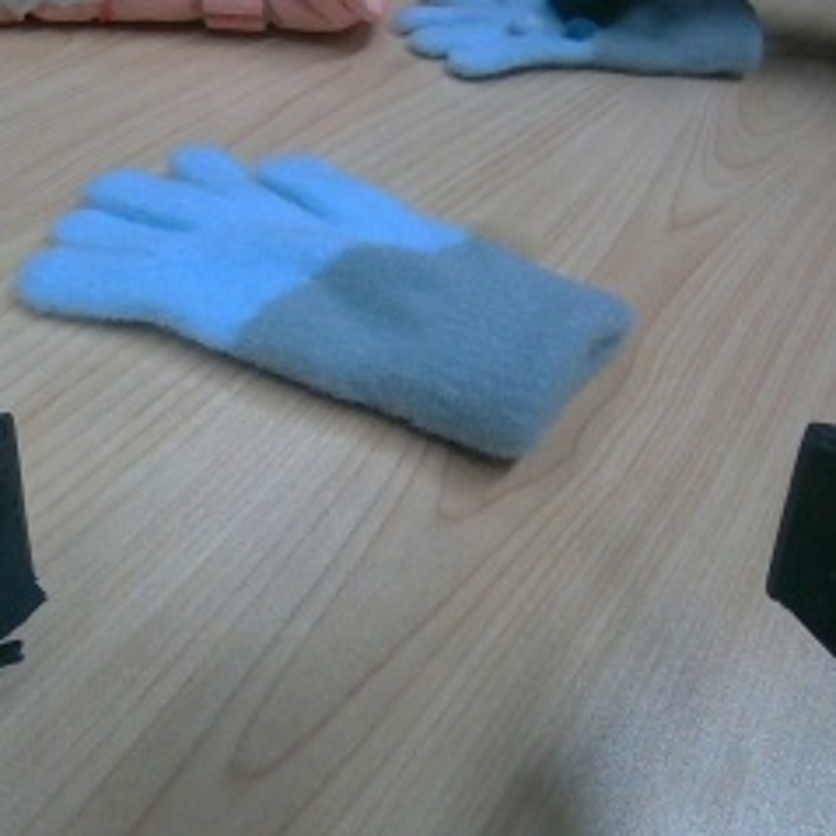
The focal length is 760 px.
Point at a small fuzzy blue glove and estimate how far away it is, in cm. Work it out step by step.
Pixel: (274, 260)
Edges: (84, 204), (600, 369)
Span in the image = √((600 − 84)² + (369 − 204)²) = 542 px
Real span ≈ 13.4 cm
Distance from the camera = focal length × real span ÷ span in the image = 760 × 13.4 ÷ 542 = 18.8 cm
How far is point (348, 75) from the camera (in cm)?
27.0
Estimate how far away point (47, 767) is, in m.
0.110
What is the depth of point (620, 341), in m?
0.178
